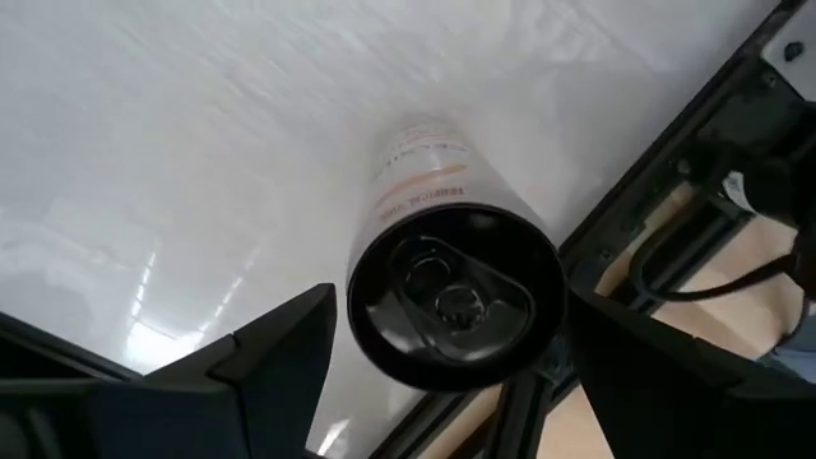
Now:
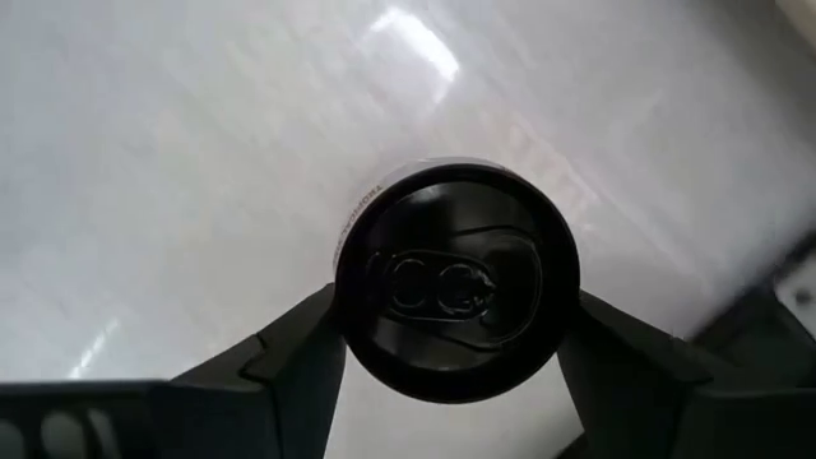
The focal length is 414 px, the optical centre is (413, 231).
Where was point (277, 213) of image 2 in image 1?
[197, 53]
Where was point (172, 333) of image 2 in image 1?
[137, 204]
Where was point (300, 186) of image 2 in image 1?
[212, 16]
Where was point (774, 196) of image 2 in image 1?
out of view
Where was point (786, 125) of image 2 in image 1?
out of view
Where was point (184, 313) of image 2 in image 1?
[141, 181]
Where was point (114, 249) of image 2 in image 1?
[48, 127]
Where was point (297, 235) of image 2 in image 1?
[226, 74]
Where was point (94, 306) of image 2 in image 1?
[55, 190]
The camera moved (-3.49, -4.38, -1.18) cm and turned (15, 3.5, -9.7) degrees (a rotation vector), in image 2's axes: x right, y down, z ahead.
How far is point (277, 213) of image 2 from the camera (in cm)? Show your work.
Match in image 1: (197, 53)
Lens distortion: small
Without the rotation = (197, 53) rotated by (-15, -3.5, 9.7) degrees = (207, 134)
Disparity in y = 134 - 213 = -79 px
Pixels from centre = 134 - 231 = -97 px
Depth = (focal length × move down - pixels from centre × move ahead) / disparity = (414 × (-4.38) - (-97) × (-1.18)) / (-79) = (-1813.32 - 114.46) / (-79) = -1927.78 / (-79) = 24.4 cm
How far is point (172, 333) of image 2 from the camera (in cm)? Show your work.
Match in image 1: (137, 204)
Lens distortion: small
Without the rotation = (137, 204) rotated by (-15, -3.5, 9.7) degrees = (98, 263)
Disparity in x = 98 - 172 = -74 px
Pixels from centre = 98 - 413 = -315 px
Depth = (focal length × move right - pixels from centre × move ahead) / disparity = (414 × (-3.49) - (-315) × (-1.18)) / (-74) = (-1444.86 - 371.7) / (-74) = -1816.56 / (-74) = 24.5 cm
